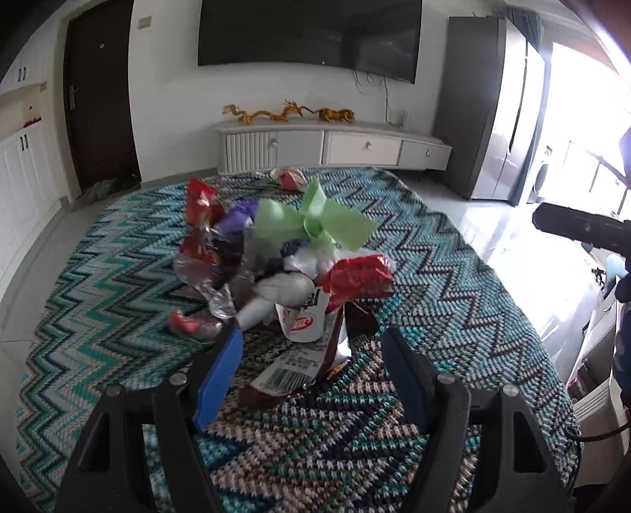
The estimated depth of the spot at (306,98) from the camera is 131 centimetres.
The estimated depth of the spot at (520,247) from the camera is 127 centimetres.
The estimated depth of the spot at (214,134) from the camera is 128 centimetres.
